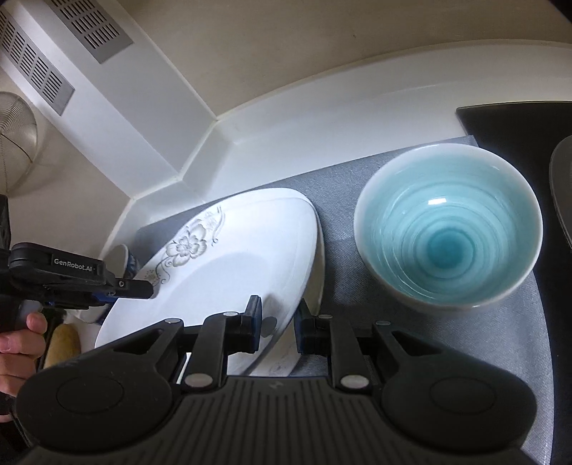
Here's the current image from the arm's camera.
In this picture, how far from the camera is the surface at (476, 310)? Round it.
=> 9 cm
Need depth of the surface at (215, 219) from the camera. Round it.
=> 24 cm
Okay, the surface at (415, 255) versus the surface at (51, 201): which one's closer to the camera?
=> the surface at (415, 255)
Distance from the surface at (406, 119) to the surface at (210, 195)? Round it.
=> 28 cm
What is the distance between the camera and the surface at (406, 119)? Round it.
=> 26 cm
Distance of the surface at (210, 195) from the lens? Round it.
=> 37 cm
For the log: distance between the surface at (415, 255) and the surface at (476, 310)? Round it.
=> 7 cm
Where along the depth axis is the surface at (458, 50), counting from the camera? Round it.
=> 21 cm
